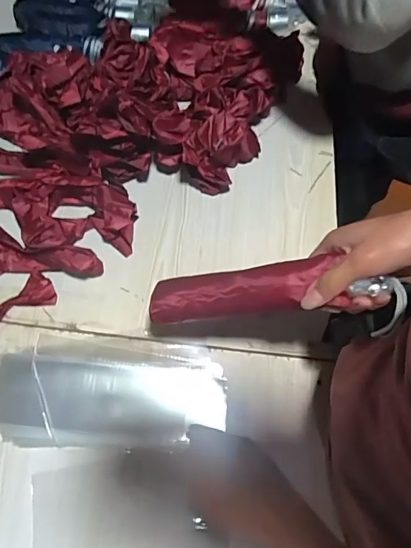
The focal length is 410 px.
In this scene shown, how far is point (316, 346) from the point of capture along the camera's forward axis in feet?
1.83

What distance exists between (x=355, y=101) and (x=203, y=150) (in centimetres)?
27.1

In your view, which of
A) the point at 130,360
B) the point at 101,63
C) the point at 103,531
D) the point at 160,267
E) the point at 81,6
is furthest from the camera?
the point at 81,6

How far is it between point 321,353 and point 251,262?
0.17 meters

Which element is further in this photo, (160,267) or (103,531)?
(160,267)

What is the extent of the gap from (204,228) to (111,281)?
172 mm

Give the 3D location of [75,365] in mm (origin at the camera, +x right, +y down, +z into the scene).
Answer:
(-170, 120, 515)

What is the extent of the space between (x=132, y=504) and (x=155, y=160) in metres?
0.51

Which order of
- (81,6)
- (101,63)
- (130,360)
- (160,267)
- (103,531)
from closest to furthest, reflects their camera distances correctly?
(103,531)
(130,360)
(160,267)
(101,63)
(81,6)

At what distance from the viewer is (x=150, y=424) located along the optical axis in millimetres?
494

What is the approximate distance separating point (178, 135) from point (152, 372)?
1.122ft

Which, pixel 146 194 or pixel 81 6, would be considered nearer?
pixel 146 194

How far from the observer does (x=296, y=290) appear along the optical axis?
1.353 feet

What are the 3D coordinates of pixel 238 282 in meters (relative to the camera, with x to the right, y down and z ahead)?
(0.033, 0.010, 0.438)

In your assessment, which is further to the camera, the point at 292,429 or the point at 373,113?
the point at 373,113

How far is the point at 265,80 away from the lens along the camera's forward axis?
0.70 meters

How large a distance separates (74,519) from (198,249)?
0.40 meters

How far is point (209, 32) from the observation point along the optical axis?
0.74 metres

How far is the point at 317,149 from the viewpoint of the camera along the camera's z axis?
0.72 meters

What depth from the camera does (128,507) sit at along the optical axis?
0.46 meters

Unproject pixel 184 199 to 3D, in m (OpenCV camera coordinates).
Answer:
(-0.036, -0.119, 0.664)

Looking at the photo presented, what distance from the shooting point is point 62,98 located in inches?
25.86

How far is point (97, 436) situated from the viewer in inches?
19.02
